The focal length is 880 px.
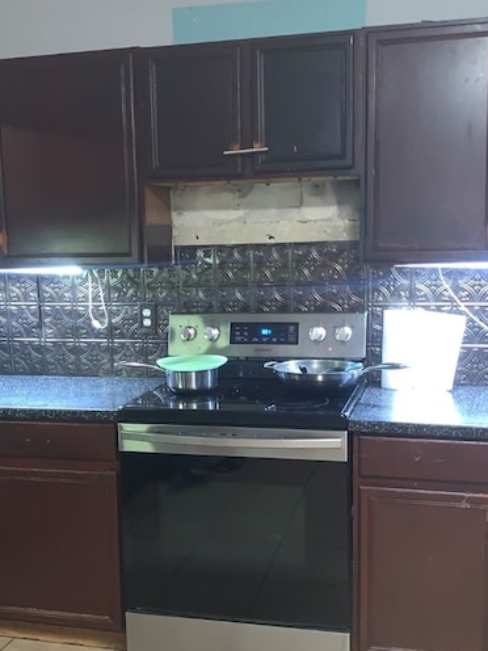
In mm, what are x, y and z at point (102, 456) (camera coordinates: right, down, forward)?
(-476, 440, 2928)

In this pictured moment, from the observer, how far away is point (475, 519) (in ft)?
8.72

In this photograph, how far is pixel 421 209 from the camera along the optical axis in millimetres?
2933

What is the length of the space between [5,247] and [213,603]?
1.51 meters

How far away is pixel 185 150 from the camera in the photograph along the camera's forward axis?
310cm

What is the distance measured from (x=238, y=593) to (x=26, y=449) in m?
0.88

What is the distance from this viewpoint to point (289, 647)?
2784mm

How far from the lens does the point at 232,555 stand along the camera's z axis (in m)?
2.80

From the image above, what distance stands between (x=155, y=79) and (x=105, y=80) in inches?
7.2

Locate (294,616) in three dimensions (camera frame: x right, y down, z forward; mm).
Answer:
(162, 928, 2771)

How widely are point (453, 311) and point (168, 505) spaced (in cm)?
124

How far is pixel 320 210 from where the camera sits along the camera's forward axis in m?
3.29

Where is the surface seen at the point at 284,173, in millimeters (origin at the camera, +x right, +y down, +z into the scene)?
(133, -509, 3014)

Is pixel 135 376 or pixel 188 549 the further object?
pixel 135 376

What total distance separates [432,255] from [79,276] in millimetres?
1421

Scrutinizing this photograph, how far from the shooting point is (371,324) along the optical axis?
3.27m

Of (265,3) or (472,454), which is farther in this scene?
(265,3)

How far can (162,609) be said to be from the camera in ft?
9.46

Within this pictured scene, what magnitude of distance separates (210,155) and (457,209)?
0.85m

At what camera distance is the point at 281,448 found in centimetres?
272
